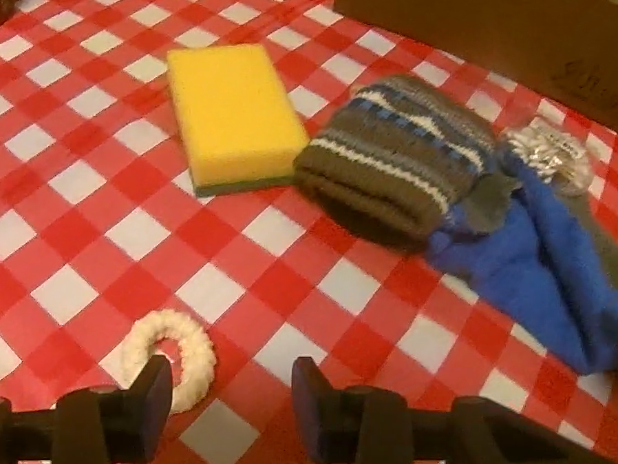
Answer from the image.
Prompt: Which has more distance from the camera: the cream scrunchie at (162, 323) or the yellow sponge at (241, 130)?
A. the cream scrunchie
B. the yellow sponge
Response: B.

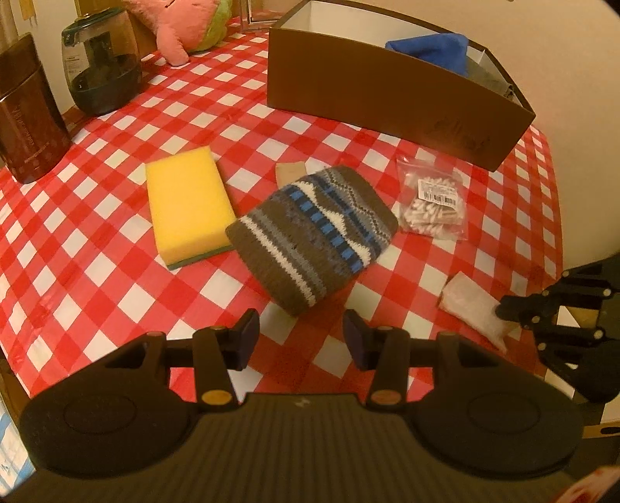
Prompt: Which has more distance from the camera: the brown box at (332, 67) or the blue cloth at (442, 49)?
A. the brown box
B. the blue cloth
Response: B.

